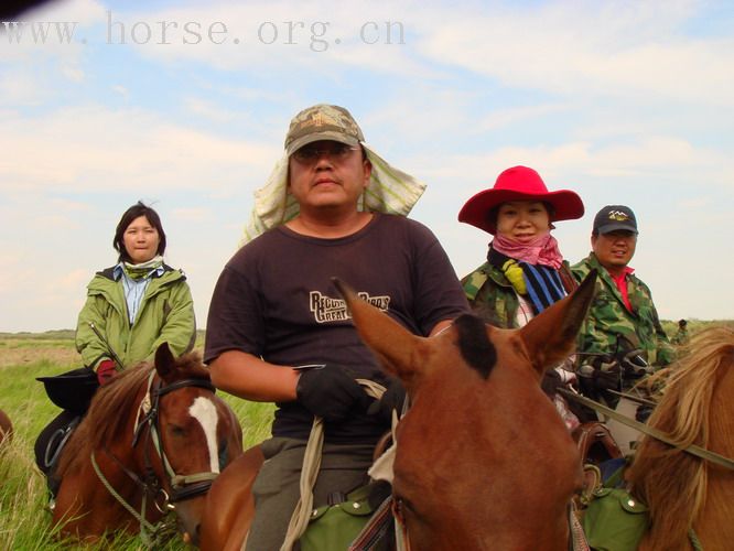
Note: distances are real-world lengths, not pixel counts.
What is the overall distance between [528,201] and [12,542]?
169 inches

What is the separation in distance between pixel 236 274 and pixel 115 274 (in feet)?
16.6

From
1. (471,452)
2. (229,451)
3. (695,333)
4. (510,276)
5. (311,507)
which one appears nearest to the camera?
(471,452)

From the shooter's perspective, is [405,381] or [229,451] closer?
[405,381]

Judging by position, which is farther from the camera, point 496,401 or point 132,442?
point 132,442

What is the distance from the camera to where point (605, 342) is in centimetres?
576

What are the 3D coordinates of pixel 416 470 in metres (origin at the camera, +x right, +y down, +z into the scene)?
(0.14, 0.56, 2.42)

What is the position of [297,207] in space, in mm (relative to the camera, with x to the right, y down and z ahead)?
(-344, -333, 4160)

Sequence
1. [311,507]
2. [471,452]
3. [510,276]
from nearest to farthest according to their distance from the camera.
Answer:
[471,452]
[311,507]
[510,276]

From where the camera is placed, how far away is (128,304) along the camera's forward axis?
8.27 m

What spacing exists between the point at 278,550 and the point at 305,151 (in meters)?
1.70

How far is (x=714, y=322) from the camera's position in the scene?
13.2 feet

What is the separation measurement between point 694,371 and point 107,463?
5.03m

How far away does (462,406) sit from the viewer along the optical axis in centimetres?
246

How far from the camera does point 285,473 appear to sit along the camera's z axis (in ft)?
11.4

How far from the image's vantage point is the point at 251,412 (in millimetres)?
13648

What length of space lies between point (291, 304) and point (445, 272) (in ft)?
2.33

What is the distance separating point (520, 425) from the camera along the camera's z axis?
2410mm

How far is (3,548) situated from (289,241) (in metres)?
3.75

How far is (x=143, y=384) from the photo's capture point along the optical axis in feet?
23.2

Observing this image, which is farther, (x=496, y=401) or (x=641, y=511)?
(x=641, y=511)

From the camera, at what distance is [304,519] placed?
314 cm

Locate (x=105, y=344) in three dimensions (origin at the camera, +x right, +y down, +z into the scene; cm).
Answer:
(-251, 66, 812)
